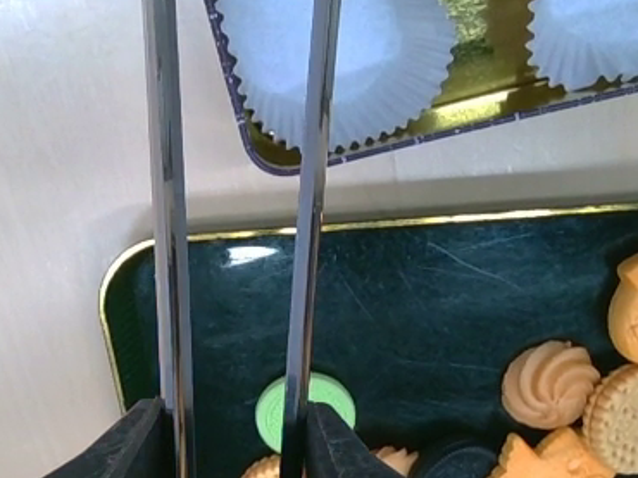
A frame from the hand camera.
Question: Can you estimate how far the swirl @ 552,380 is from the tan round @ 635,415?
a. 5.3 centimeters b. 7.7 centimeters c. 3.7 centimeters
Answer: c.

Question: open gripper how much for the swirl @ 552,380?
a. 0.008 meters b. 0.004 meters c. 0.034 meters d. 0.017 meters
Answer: c.

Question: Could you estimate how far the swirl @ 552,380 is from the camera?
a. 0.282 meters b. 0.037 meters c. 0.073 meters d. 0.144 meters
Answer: a.

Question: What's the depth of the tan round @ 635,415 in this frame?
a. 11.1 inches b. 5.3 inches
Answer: a.

